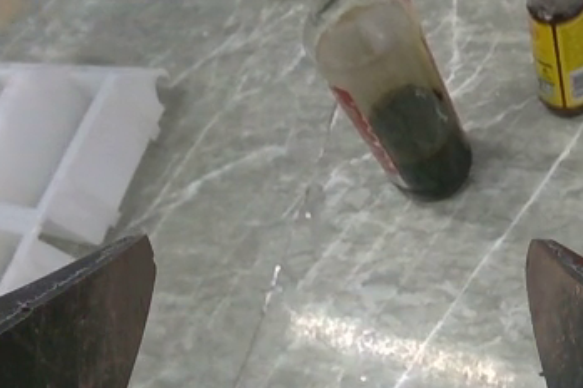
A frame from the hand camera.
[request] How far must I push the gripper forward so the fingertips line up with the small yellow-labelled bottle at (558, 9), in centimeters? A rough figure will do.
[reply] That'd be 25 centimeters.
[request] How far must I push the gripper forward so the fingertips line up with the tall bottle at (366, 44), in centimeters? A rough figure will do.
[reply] That'd be 19 centimeters.
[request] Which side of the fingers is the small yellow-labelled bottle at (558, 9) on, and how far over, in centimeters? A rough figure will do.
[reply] Around 12 centimeters right.
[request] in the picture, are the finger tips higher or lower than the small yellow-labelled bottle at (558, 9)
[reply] The finger tips are lower in the picture.
